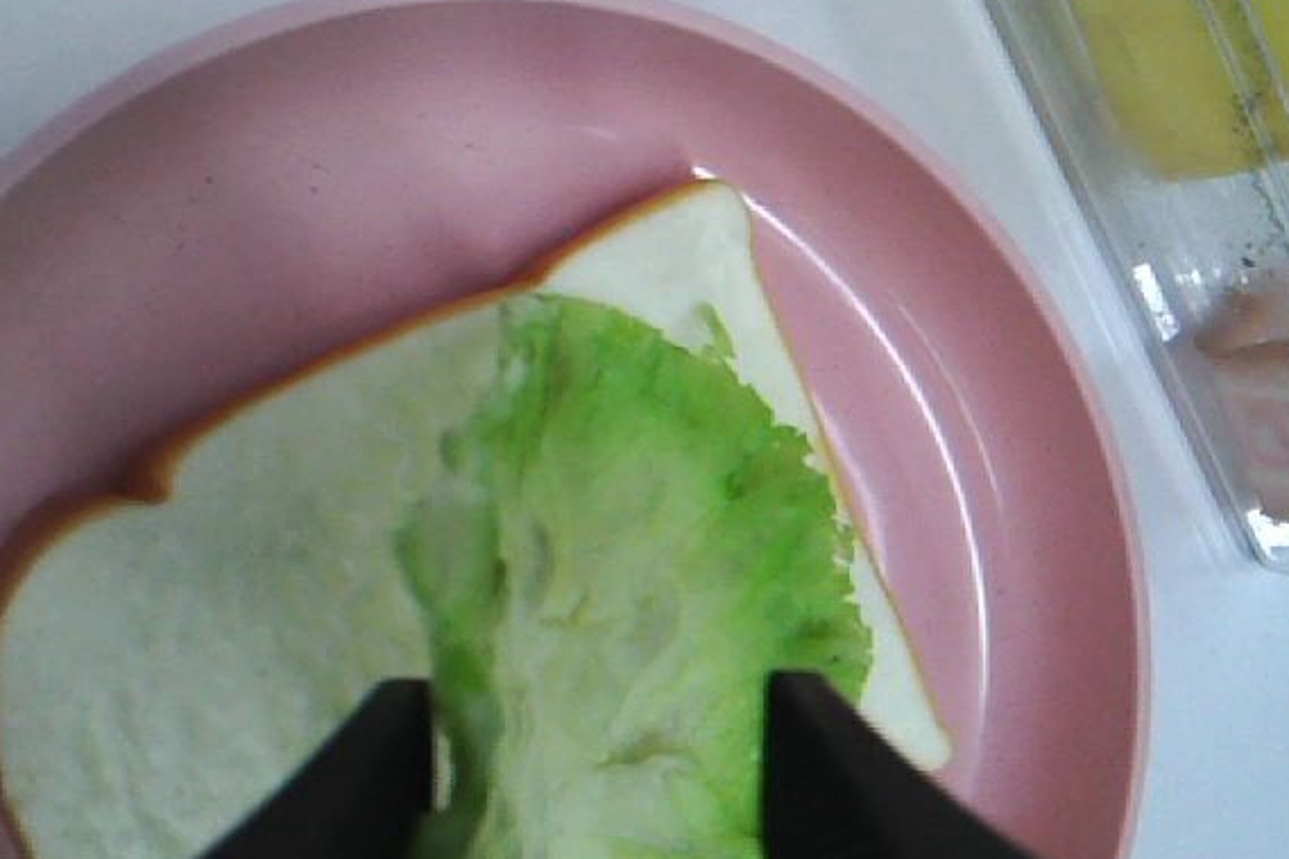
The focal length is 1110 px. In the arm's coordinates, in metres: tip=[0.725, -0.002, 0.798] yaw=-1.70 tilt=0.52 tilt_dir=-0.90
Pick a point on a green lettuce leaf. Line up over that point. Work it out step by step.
Green lettuce leaf: pixel (621, 649)
Where the gripper would land: (486, 685)
Offset right in the picture ≈ 0.022 m
Offset up in the picture ≈ 0.004 m
Picture right, in the arm's axes = (cos(yaw), sin(yaw)) = (cos(-1.70), sin(-1.70)) = (-0.129, -0.992)
Picture up, in the arm's axes = (-sin(yaw), cos(yaw)) = (0.992, -0.129)
Move = offset right × picture right + offset up × picture up = 0.022 × (-0.129, -0.992) + 0.004 × (0.992, -0.129) = (0.001, -0.022) m
New position = tip + move = (0.725, -0.002) + (0.001, -0.022) = (0.726, -0.024) m
Distance to move = √(0.001² + (-0.022)²) = 0.022 m
Lined up before moving (within 0.02 m)? 0.022 ≥ 0.02, so no
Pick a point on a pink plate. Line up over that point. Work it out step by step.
Pink plate: pixel (329, 193)
Where the gripper would land: (486, 685)
Offset right in the picture ≈ -0.018 m
Offset up in the picture ≈ 0.071 m
Picture right, in the arm's axes = (cos(yaw), sin(yaw)) = (cos(-1.70), sin(-1.70)) = (-0.129, -0.992)
Picture up, in the arm's axes = (-sin(yaw), cos(yaw)) = (0.992, -0.129)
Move = offset right × picture right + offset up × picture up = -0.018 × (-0.129, -0.992) + 0.071 × (0.992, -0.129) = (0.073, 0.009) m
New position = tip + move = (0.725, -0.002) + (0.073, 0.009) = (0.798, 0.007) m
Distance to move = √(0.073² + 0.009²) = 0.074 m
Lined up before moving (within 0.02 m)? 0.074 ≥ 0.02, so no
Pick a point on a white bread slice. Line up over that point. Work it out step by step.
White bread slice: pixel (216, 624)
Where the gripper would land: (486, 685)
Offset right in the picture ≈ -0.036 m
Offset up in the picture ≈ 0.010 m
Picture right, in the arm's axes = (cos(yaw), sin(yaw)) = (cos(-1.70), sin(-1.70)) = (-0.129, -0.992)
Picture up, in the arm's axes = (-sin(yaw), cos(yaw)) = (0.992, -0.129)
Move = offset right × picture right + offset up × picture up = -0.036 × (-0.129, -0.992) + 0.010 × (0.992, -0.129) = (0.015, 0.034) m
New position = tip + move = (0.725, -0.002) + (0.015, 0.034) = (0.740, 0.032) m
Distance to move = √(0.015² + 0.034²) = 0.037 m
Lined up before moving (within 0.02 m)? 0.037 ≥ 0.02, so no
